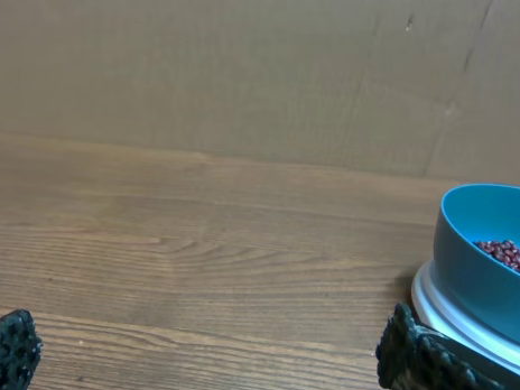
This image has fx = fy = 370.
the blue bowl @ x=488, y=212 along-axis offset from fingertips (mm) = 240
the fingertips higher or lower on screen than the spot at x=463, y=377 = higher
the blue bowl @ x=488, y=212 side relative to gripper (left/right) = right
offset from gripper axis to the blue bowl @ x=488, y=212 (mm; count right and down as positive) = 263, 90
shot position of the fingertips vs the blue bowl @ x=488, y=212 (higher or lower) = lower
